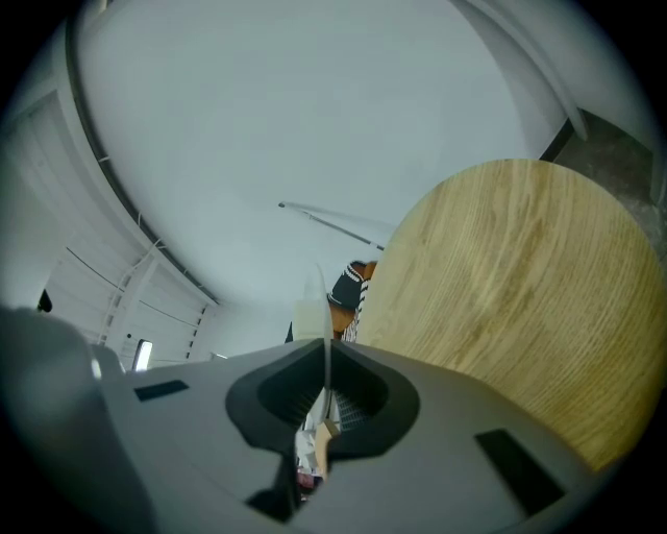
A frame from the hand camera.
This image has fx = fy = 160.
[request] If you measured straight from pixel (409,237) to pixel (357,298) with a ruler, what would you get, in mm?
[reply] Around 1051 mm.
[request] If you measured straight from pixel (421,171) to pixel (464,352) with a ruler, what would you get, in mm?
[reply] Around 626 mm.
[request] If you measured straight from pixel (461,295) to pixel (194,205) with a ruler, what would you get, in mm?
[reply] Around 1309 mm.
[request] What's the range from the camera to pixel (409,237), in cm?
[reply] It's about 33.3 cm away.
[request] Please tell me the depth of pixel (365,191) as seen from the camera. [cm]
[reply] Roughly 63.6 cm.
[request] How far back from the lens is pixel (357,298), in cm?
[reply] Its depth is about 131.9 cm.
